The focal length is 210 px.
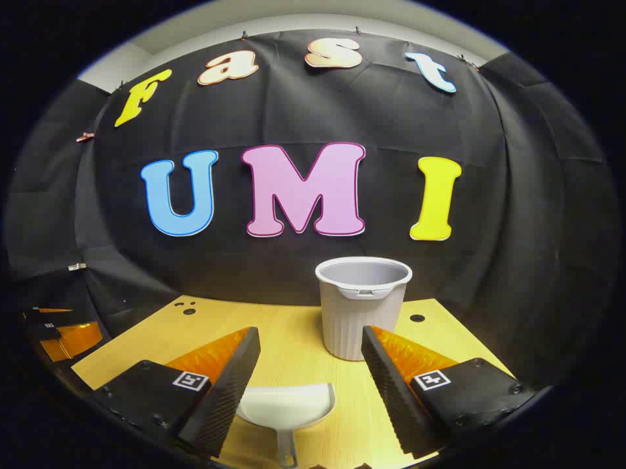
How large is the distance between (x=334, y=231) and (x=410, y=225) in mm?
271

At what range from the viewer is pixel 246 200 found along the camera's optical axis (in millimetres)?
673

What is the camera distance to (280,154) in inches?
24.76

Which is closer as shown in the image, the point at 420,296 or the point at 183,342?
the point at 183,342

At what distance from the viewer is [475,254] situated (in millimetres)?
678

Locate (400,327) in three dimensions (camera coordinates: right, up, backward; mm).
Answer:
(277, -331, -552)

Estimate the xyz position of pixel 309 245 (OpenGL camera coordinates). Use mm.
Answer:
(-12, -44, -707)

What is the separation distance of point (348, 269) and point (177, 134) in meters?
0.835

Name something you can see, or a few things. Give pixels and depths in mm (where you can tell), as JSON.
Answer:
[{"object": "white plastic dustpan", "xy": [287, 405]}, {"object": "garbage bin", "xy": [362, 306], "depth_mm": 389}]

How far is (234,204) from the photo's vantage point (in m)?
0.677

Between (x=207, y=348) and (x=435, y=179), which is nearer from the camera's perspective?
(x=207, y=348)

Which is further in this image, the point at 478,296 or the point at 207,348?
the point at 478,296

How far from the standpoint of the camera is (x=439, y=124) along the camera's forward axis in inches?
22.28

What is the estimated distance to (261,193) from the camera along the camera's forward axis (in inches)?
26.20

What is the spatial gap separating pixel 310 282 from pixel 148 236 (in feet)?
2.417

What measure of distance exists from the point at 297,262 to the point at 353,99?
2.258 feet

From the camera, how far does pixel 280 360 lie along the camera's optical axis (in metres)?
0.443

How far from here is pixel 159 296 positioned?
735 mm
